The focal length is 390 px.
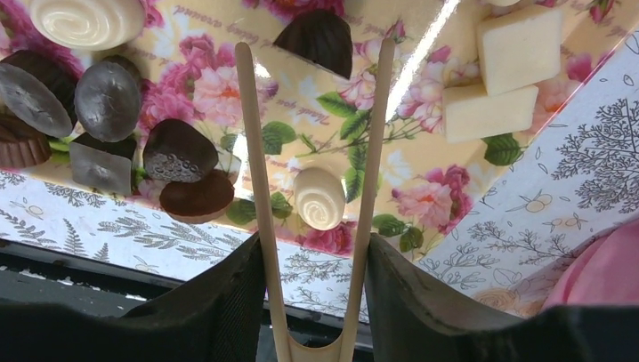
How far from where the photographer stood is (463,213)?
200 millimetres

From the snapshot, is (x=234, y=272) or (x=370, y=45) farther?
(x=370, y=45)

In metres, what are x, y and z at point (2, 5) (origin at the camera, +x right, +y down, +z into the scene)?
(-0.120, -0.066, 0.146)

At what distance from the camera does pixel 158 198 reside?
7.42 inches

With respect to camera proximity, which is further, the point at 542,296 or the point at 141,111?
the point at 542,296

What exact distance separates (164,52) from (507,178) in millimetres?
180

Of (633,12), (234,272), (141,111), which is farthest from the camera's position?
(141,111)

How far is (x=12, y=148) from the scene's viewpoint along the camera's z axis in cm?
16.7

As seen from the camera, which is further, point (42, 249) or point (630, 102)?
point (42, 249)

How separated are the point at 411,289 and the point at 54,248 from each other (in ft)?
0.842

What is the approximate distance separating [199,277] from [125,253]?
189 mm

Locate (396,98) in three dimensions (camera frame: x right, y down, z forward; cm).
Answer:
(3.4, -3.7, 17.1)

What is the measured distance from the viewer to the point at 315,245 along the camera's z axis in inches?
8.73

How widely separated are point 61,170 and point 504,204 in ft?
0.778

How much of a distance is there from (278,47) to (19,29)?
0.336 ft

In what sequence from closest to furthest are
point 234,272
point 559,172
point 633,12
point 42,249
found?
point 234,272, point 633,12, point 559,172, point 42,249

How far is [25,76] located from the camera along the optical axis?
146mm

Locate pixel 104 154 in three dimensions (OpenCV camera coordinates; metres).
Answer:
(-0.096, -0.012, 0.172)

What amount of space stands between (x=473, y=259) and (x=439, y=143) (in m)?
0.106

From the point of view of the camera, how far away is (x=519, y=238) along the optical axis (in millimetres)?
240

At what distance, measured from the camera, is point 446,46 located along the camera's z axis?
15.6cm

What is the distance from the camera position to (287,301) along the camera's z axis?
289 mm

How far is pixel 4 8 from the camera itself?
0.481ft
